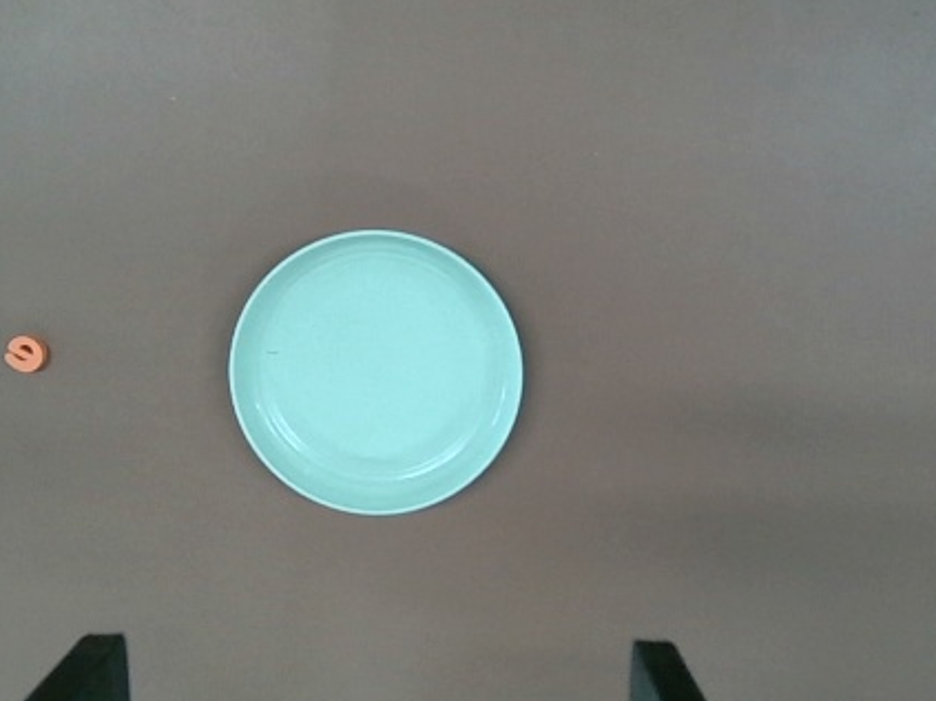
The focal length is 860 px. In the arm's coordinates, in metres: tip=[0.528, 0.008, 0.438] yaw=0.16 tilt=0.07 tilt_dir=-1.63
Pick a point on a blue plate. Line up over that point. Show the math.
Blue plate: pixel (377, 354)
Spot straight below the gripper: (431, 319)
Gap right in the image ≈ -0.038 m
Gap up in the image ≈ -0.025 m
Image right, in the arm's axes = (cos(yaw), sin(yaw)) = (cos(0.16), sin(0.16)) = (0.987, 0.159)
Image up, in the arm's axes = (-sin(yaw), cos(yaw)) = (-0.159, 0.987)
Move = gap right × image right + gap up × image up = -0.038 × (0.987, 0.159) + (-0.025) × (-0.159, 0.987) = (-0.034, -0.031) m
Goal = tip + move = (0.528, 0.008) + (-0.034, -0.031) = (0.494, -0.023) m
Length of the move = √((-0.034)² + (-0.031)²) = 0.046 m
Already lined up (within 0.02 m)? 0.046 ≥ 0.02, so no
